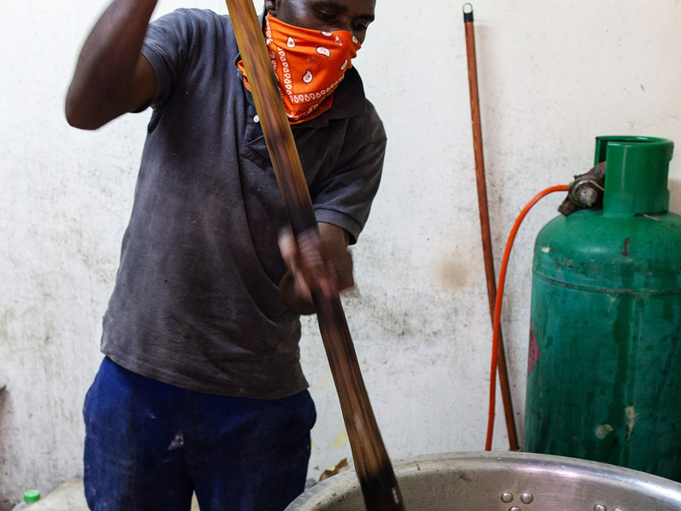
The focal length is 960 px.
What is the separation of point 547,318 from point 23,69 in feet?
5.91

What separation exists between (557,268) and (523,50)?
0.69m

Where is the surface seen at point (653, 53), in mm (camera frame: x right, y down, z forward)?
(821, -527, 2617)

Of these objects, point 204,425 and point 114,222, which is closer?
point 204,425

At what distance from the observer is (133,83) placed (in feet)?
5.45

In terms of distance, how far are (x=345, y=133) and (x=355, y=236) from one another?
0.21 m

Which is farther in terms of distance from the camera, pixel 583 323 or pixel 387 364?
pixel 387 364

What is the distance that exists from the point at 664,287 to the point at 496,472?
83 cm

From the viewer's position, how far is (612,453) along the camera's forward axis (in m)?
2.31

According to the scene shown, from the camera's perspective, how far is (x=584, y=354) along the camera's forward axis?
2.28m

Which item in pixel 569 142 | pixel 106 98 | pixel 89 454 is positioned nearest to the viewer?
pixel 106 98

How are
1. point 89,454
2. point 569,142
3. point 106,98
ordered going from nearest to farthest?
point 106,98 → point 89,454 → point 569,142

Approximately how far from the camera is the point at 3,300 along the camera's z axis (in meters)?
3.18

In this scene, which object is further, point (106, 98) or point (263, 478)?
point (263, 478)

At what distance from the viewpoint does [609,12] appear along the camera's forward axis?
8.61 feet

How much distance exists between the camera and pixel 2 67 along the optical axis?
3029 mm

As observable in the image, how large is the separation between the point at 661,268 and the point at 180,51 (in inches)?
46.8

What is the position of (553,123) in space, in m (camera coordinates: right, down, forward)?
(0.58, -0.36, 2.70)

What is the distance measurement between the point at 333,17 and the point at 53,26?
60.1 inches

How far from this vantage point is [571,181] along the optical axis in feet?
8.56

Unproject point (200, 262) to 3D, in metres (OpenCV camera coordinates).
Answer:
(-0.27, 0.01, 1.85)

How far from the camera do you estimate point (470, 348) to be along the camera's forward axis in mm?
2870

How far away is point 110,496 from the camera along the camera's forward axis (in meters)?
1.96
